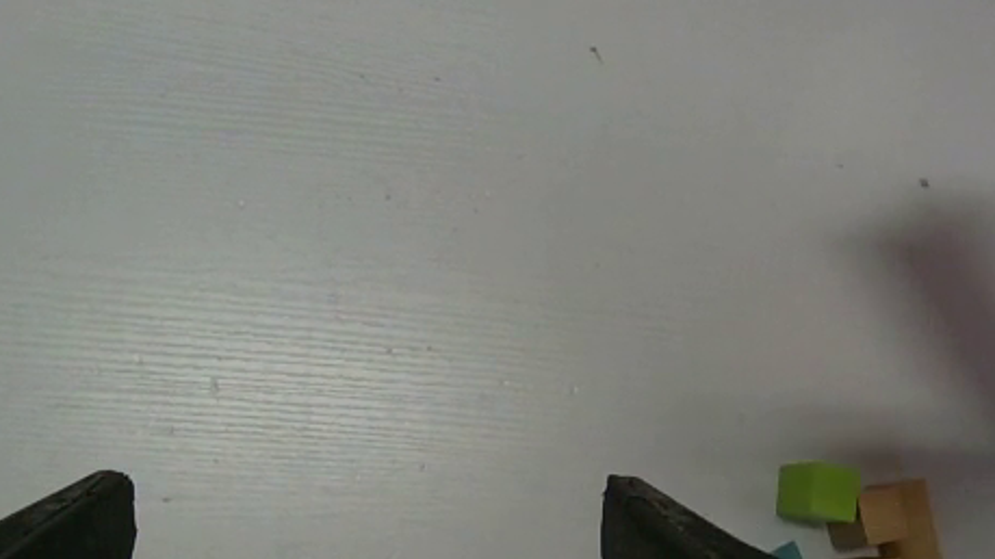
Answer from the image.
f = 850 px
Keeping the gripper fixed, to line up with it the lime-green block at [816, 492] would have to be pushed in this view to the left.
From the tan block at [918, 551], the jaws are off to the left as seen in the photo.
